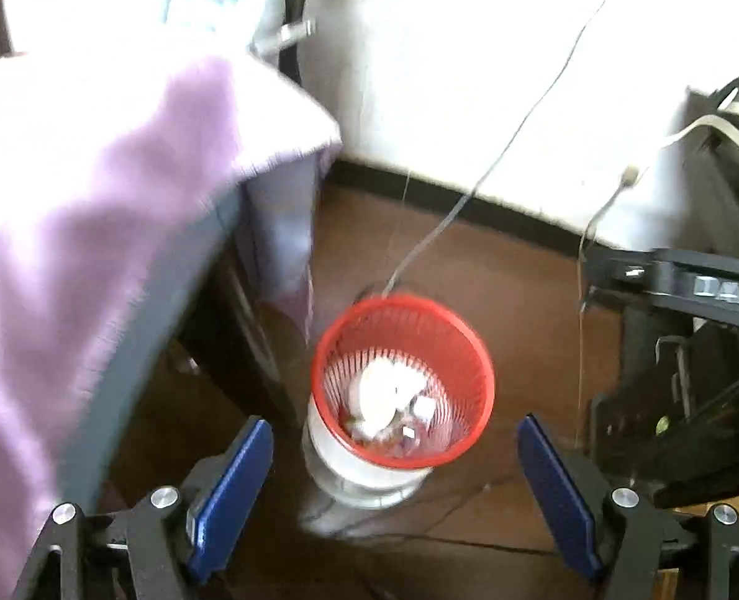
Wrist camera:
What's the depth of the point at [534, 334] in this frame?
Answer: 0.949 meters
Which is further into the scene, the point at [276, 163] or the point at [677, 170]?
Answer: the point at [677, 170]
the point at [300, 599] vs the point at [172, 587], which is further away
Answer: the point at [300, 599]
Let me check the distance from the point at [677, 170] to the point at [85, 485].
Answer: 1.175 meters
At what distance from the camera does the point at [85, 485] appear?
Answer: 0.112 meters
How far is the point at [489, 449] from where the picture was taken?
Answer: 0.778 meters
